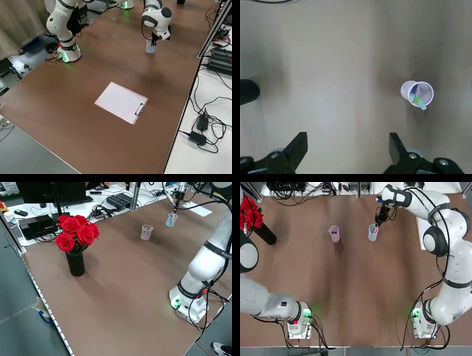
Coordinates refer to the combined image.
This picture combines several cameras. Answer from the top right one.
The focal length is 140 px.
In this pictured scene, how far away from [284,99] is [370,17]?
0.481 meters

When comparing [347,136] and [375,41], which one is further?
[347,136]

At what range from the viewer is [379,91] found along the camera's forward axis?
0.582m

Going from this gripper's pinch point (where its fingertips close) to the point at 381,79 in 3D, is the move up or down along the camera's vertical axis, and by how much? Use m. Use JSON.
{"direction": "up", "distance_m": 0.089}

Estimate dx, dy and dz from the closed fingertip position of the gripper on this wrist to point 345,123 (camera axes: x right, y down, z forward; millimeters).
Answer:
(-40, 100, 447)

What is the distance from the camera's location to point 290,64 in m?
0.564

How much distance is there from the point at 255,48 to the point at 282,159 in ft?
2.025

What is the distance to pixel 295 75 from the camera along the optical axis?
0.571m

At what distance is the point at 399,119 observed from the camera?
600 mm

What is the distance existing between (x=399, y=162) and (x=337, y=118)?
0.526 m

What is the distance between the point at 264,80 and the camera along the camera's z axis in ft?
1.882

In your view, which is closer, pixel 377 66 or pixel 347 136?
pixel 377 66

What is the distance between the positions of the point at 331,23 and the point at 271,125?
19.67 inches

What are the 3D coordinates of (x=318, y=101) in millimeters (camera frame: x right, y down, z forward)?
(-159, 54, 588)

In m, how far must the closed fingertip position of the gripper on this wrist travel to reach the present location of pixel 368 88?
0.431

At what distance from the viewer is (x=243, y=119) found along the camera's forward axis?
59.8 centimetres

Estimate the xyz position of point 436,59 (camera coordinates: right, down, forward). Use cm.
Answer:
(32.1, -12.0, 56.2)

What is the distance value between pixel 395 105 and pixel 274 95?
509 millimetres

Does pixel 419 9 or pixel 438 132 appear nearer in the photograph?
pixel 419 9

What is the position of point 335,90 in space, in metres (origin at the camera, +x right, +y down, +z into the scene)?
(-0.088, 0.006, 0.581)

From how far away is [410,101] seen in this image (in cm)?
48.2

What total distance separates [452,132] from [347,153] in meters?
0.472

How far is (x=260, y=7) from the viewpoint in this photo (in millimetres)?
532

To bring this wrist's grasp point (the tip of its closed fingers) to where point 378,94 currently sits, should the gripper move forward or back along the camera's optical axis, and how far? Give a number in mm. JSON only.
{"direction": "forward", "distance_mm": 428}

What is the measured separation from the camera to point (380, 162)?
2.068 feet
